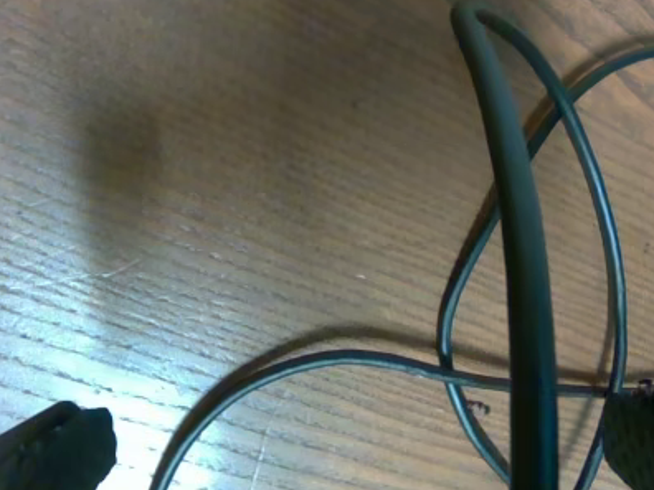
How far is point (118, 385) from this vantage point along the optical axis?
0.160 metres

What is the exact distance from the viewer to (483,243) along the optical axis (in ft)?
0.593

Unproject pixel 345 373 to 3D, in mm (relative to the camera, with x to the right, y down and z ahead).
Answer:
(7, 42, 178)

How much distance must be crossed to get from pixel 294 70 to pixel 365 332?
85mm

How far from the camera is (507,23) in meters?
0.171

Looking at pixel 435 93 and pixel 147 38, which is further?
pixel 435 93

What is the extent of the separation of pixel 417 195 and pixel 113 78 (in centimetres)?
9.5

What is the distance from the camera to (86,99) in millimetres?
145

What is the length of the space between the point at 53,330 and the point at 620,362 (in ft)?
0.647

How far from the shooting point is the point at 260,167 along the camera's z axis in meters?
0.159

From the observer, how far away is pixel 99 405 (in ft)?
0.523

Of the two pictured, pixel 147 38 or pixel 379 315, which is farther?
pixel 379 315

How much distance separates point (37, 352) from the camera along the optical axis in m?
0.153

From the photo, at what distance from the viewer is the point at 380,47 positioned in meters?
0.162

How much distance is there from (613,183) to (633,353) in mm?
70

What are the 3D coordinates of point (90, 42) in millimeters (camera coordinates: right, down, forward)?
(-62, -53, 142)

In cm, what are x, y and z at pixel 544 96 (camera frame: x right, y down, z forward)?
(7.5, -5.1, 17.9)

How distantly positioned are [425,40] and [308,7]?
0.038m

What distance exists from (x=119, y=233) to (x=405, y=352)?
3.84 inches

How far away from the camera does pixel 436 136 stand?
0.171m
